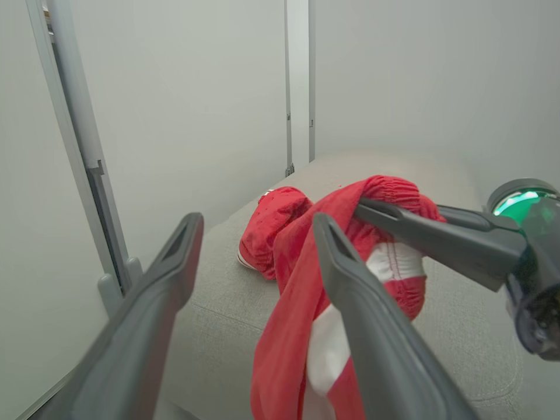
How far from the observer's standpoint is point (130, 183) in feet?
2.255

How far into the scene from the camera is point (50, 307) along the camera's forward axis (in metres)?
0.550

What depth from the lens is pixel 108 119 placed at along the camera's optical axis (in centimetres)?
61.0

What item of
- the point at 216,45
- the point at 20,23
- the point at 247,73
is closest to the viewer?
the point at 20,23

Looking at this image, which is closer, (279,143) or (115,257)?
(115,257)

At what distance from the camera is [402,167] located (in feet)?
3.087

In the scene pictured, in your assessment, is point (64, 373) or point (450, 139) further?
point (450, 139)

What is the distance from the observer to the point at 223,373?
395mm

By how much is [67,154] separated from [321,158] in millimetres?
819

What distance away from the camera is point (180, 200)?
859mm

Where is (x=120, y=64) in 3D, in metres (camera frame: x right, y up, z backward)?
(-0.363, 0.333, -0.616)

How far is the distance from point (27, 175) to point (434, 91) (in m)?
1.285

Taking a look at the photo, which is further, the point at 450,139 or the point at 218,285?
the point at 450,139

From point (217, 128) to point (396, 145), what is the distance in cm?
76.9

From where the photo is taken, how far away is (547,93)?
37.62 inches

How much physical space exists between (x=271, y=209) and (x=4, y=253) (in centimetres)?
48.3

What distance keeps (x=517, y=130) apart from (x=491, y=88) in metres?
0.178

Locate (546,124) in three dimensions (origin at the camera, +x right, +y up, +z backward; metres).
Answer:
(0.931, 0.299, -0.990)

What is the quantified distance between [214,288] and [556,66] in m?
1.267

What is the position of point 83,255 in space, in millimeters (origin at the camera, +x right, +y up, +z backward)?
(-431, -100, -603)

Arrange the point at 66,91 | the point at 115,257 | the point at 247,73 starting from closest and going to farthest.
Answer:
1. the point at 66,91
2. the point at 115,257
3. the point at 247,73

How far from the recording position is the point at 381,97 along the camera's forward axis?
1190 millimetres

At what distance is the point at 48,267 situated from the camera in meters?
0.538
